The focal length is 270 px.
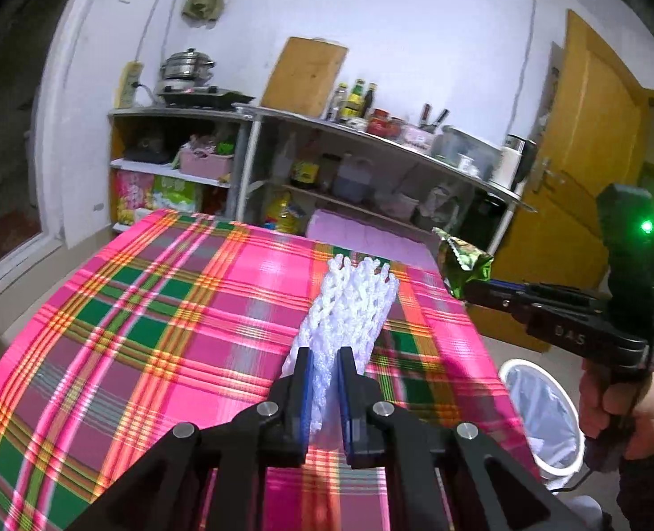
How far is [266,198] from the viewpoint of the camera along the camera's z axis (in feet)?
4.498

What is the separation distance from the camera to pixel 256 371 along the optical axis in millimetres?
230

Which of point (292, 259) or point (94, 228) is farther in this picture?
point (94, 228)

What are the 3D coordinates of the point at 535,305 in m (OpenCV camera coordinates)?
(0.126, 0.022, 0.129)

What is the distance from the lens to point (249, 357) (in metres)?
0.243

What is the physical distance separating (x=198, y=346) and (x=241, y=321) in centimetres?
6.0

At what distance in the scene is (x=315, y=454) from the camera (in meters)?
0.175

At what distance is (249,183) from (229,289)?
81.6 centimetres

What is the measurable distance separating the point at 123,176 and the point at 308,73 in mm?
1000

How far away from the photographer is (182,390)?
188 mm

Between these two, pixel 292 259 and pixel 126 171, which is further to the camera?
pixel 126 171

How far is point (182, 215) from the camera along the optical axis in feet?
1.478

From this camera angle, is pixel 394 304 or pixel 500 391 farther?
pixel 394 304

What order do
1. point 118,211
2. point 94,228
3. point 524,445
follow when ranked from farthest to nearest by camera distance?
1. point 118,211
2. point 94,228
3. point 524,445

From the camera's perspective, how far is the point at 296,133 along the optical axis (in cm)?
112.7

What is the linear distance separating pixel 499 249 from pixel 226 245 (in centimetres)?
116.8

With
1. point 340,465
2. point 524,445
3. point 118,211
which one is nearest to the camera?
point 340,465

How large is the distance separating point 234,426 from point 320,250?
0.412m

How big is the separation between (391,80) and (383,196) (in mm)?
611

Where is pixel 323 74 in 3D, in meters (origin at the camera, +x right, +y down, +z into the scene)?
(-0.015, -0.914, 1.078)

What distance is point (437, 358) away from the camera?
0.308 metres

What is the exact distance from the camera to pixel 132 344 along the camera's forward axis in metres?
0.204

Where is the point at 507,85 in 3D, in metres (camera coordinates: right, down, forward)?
(0.956, -0.989, 0.985)
